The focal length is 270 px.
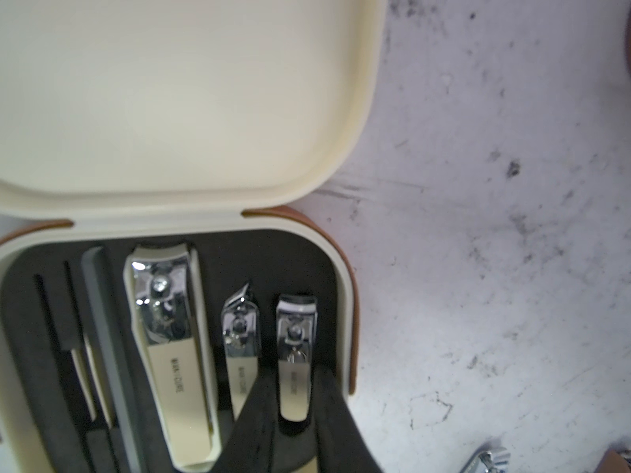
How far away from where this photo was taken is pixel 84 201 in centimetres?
6.2

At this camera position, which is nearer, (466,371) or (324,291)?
(324,291)

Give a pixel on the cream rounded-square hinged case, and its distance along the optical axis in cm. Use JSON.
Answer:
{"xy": [148, 102], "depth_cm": 6.0}

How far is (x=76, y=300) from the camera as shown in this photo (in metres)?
0.070

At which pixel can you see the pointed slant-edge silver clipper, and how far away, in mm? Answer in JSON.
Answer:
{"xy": [239, 332], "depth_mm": 82}

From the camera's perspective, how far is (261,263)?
7.9 cm

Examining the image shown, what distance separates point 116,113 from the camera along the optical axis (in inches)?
2.34

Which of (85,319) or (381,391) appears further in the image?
(381,391)

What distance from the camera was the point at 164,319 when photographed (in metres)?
0.073

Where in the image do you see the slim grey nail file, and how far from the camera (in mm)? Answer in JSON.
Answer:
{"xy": [102, 328], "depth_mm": 72}

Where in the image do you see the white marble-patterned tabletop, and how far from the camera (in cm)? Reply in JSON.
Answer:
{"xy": [512, 246], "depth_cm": 11.9}

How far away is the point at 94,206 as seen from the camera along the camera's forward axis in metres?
0.061

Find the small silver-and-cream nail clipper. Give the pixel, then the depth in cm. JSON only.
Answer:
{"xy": [292, 349], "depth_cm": 8.6}

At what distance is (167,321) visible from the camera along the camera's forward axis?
7.3 centimetres

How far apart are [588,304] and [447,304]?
7.7cm

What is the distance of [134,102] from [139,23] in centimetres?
1.5

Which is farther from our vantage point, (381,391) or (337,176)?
(381,391)

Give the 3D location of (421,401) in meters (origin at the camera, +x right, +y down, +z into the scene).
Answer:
(0.049, 0.073, 0.132)

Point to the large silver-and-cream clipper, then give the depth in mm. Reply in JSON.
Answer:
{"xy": [168, 328], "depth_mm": 74}

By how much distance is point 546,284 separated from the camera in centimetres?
13.0

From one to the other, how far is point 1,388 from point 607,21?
22.2cm

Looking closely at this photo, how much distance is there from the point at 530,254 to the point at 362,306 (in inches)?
3.00

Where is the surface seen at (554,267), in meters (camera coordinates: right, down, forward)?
(0.105, 0.013, 0.128)
